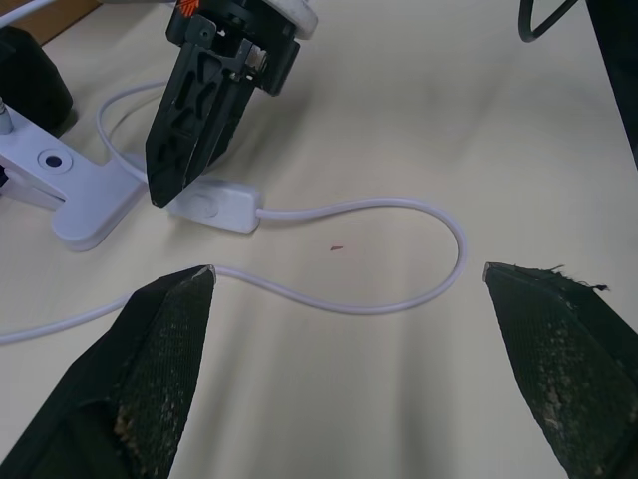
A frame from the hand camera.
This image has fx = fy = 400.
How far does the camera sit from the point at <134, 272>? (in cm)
I'd say 22 centimetres.
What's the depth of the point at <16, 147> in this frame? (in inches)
Close to 9 inches.
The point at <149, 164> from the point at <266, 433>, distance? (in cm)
Straight line: 13 centimetres.
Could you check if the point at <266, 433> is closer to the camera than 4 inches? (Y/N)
N
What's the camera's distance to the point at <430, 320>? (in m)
That's 0.18 metres.
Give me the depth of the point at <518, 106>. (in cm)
Roughly 27 centimetres.
